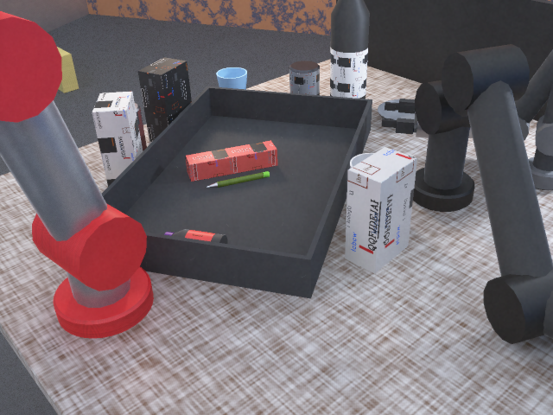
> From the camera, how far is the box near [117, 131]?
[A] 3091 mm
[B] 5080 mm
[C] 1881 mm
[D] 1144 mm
[D] 1144 mm
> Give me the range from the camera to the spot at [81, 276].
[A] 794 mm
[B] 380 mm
[A] 794 mm
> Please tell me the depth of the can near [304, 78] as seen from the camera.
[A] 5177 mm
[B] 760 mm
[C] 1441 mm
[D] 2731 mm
[C] 1441 mm
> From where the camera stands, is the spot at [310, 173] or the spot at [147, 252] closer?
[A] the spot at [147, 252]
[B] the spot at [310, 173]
[A] the spot at [147, 252]
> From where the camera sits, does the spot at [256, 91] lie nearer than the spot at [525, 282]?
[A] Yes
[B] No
[B] No
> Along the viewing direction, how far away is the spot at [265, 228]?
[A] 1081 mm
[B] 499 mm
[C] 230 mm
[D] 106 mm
[A] 1081 mm
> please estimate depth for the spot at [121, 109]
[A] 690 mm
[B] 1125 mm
[B] 1125 mm
